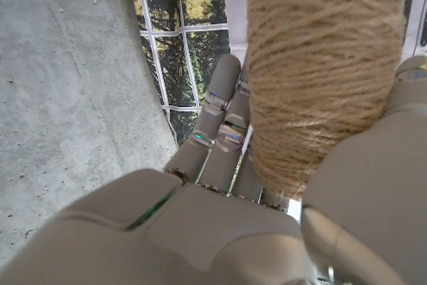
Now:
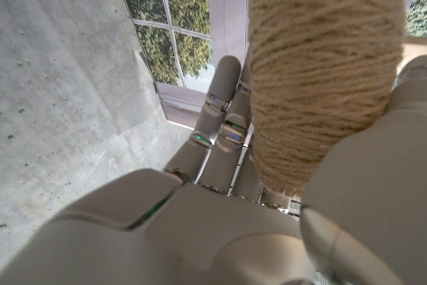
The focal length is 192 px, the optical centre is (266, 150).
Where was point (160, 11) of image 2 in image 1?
hidden
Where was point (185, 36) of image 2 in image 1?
hidden
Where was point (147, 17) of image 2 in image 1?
hidden
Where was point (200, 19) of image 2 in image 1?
hidden
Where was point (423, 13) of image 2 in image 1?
out of view
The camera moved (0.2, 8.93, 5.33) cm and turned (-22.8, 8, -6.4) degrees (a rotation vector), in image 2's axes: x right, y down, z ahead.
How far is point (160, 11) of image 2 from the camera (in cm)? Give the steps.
Match in image 1: hidden, so can't triangulate
Depth ≈ 54.7 cm
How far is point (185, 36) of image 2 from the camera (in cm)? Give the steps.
Match in image 1: hidden, so can't triangulate
Depth ≈ 58.3 cm
